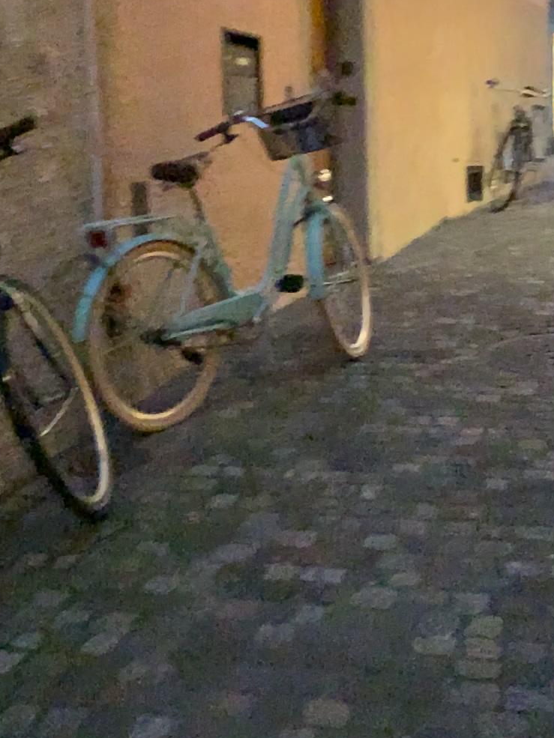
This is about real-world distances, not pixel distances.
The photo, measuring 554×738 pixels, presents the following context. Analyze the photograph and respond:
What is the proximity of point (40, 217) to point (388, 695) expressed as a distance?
6.65ft

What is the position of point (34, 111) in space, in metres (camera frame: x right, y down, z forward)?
(-0.75, -0.80, 3.68)

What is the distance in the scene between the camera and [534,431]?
3806 millimetres

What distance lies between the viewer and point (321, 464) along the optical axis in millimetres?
3568

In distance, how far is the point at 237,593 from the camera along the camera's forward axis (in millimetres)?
2769

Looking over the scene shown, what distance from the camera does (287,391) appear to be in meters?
4.39

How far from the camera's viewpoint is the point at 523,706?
7.37 feet

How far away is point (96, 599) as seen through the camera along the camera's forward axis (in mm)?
2814

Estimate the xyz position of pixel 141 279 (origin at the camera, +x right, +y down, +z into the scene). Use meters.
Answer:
(-0.47, -0.31, 4.09)

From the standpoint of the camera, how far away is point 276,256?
444cm

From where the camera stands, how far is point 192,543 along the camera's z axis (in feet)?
10.0

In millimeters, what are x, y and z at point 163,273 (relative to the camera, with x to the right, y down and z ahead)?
(-391, -329, 4109)

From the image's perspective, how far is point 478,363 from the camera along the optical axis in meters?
4.60
